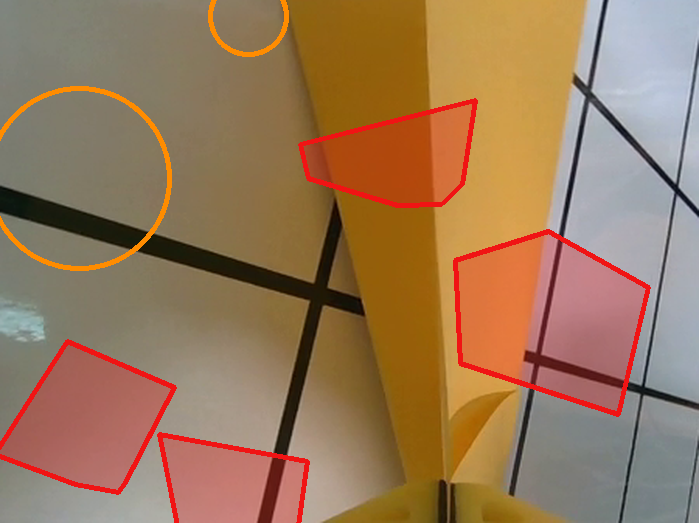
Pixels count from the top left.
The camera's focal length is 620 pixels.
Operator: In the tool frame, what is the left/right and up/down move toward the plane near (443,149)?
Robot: 0.1 cm left; 3.5 cm up
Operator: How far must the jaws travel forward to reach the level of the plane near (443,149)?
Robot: 8.5 cm
